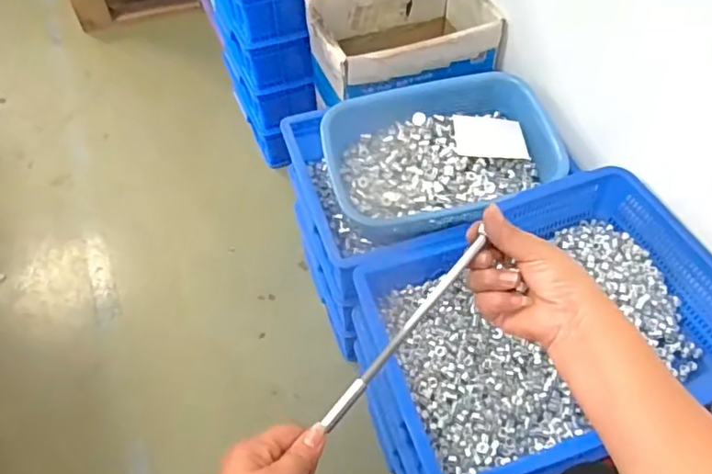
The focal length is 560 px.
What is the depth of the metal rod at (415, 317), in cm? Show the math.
Edges: (485, 232), (322, 430)
True size ≈ 20.7 cm
Apparent size = sqrt((485 - 322)^2 + (430 - 232)^2) = 256 px
Depth = focal length * true size / apparent size = 560 * 20.7 / 256 = 45.3 cm
